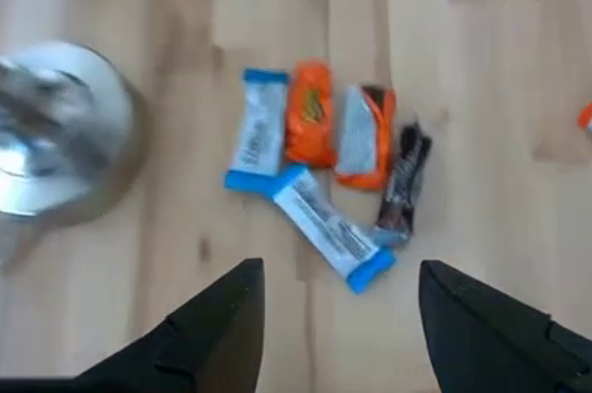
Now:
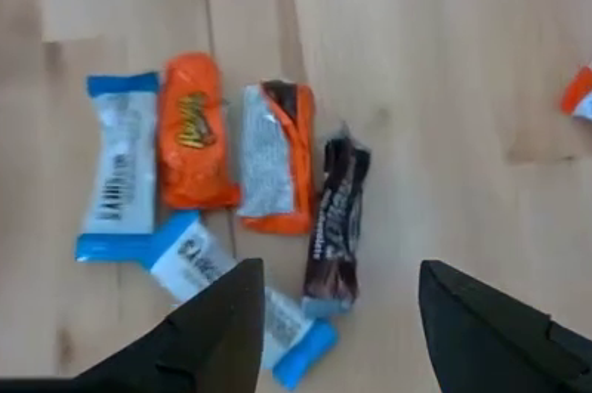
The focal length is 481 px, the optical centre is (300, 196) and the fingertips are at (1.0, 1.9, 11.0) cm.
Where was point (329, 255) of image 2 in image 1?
[396, 200]
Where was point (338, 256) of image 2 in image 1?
[402, 202]
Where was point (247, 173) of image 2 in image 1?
[344, 144]
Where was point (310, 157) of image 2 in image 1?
[389, 136]
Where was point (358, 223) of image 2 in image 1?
[419, 185]
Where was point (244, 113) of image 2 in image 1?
[347, 103]
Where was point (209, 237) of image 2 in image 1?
[314, 182]
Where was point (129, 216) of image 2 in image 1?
[262, 162]
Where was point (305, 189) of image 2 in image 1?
[384, 157]
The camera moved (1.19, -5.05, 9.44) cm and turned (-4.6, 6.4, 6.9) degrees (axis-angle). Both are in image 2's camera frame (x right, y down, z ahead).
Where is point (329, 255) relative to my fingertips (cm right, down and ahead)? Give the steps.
In image 1: (396, 200)
Lens distortion: small
With the camera's turn undone = (396, 200) rotated by (4.6, -6.4, -6.9) degrees = (339, 153)
Parallax in y = 153 - 255 = -102 px
Pixels from centre = 153 - 196 = -43 px
Depth = (focal length × move down - pixels from centre × move ahead) / parallax = (481 × (-5.05) - (-43) × 9.44) / (-102) = (-2429.05 - (-405.92)) / (-102) = -2023.13 / (-102) = 19.8 cm
Right of the camera = (x - centre x) × depth / focal length = (329 - 300) × 19.8 / 481 = 1.2 cm
Down from the camera = (y - centre y) × depth / focal length = (255 - 196) × 19.8 / 481 = 2.4 cm
Offset = (right, down, depth) - fingertips = (1.2, 2.4, 19.8) - (1.0, 1.9, 11.0) = (0.2, 0.5, 8.8) cm
Is that point where the fingertips would close? no
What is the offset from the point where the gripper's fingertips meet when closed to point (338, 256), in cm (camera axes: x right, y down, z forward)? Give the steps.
In image 1: (402, 202)
Lens distortion: small
With the camera's turn undone = (402, 202) rotated by (4.6, -6.4, -6.9) degrees = (345, 155)
Parallax in y = 155 - 256 = -101 px
Pixels from centre = 155 - 196 = -41 px
Depth = (focal length × move down - pixels from centre × move ahead) / parallax = (481 × (-5.05) - (-41) × 9.44) / (-101) = (-2429.05 - (-387.04)) / (-101) = -2042.01 / (-101) = 20.2 cm
Right of the camera = (x - centre x) × depth / focal length = (338 - 300) × 20.2 / 481 = 1.6 cm
Down from the camera = (y - centre y) × depth / focal length = (256 - 196) × 20.2 / 481 = 2.5 cm
Offset = (right, down, depth) - fingertips = (1.6, 2.5, 20.2) - (1.0, 1.9, 11.0) = (0.6, 0.6, 9.2) cm
Is that point where the fingertips would close? no
